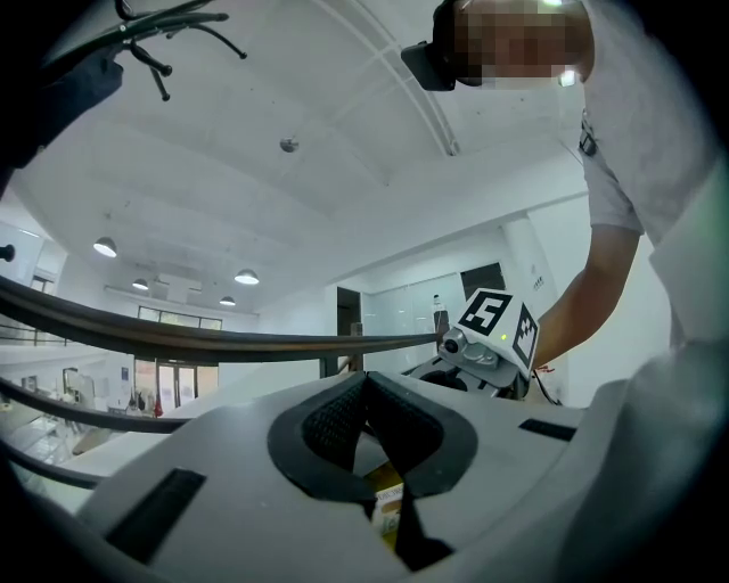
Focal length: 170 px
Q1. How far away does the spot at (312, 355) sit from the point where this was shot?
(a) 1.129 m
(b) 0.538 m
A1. b

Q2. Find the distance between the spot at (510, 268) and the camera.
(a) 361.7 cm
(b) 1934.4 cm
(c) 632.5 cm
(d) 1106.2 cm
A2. a

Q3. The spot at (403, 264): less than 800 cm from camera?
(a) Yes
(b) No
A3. a

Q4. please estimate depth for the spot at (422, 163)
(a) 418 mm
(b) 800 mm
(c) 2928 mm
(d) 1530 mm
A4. c

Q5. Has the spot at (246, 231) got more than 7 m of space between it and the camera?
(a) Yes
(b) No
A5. b

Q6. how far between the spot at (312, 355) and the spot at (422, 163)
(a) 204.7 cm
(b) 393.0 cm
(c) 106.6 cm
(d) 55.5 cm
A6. b

